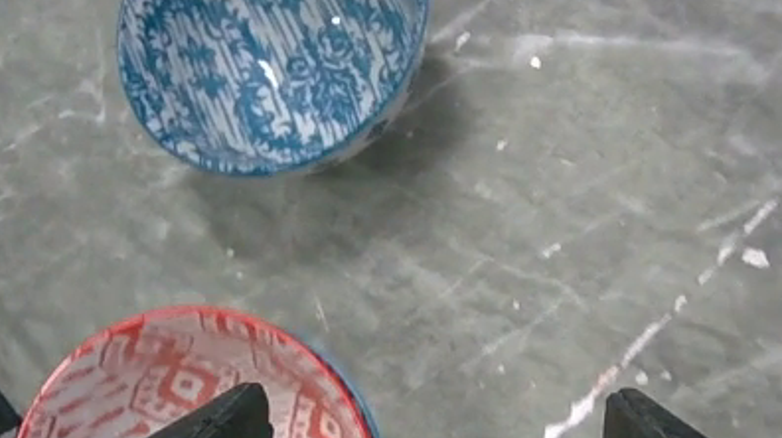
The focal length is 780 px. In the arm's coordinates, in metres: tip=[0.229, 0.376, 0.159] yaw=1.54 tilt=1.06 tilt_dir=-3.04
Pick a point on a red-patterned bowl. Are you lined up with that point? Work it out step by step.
Red-patterned bowl: pixel (158, 364)
Spot straight below the gripper: (546, 416)
Error right in the picture ≈ -0.124 m
Error up in the picture ≈ 0.016 m
Picture right, in the arm's axes = (cos(yaw), sin(yaw)) = (cos(1.54), sin(1.54)) = (0.031, 1.000)
Picture up, in the arm's axes = (-sin(yaw), cos(yaw)) = (-1.000, 0.031)
Move = error right × picture right + error up × picture up = -0.124 × (0.031, 1.000) + 0.016 × (-1.000, 0.031) = (-0.020, -0.124) m
Target = tip + move = (0.229, 0.376) + (-0.020, -0.124) = (0.209, 0.252) m
Length of the move = √((-0.020)² + (-0.124)²) = 0.126 m
Lined up (within 0.02 m)? 0.126 ≥ 0.02, so no
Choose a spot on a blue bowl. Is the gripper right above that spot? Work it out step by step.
Blue bowl: pixel (273, 26)
Spot straight below the gripper: (546, 416)
Error right in the picture ≈ -0.108 m
Error up in the picture ≈ 0.160 m
Picture right, in the arm's axes = (cos(yaw), sin(yaw)) = (cos(1.54), sin(1.54)) = (0.031, 1.000)
Picture up, in the arm's axes = (-sin(yaw), cos(yaw)) = (-1.000, 0.031)
Move = error right × picture right + error up × picture up = -0.108 × (0.031, 1.000) + 0.160 × (-1.000, 0.031) = (-0.163, -0.103) m
Target = tip + move = (0.229, 0.376) + (-0.163, -0.103) = (0.066, 0.273) m
Length of the move = √((-0.163)² + (-0.103)²) = 0.193 m
Lined up (within 0.02 m)? 0.193 ≥ 0.02, so no
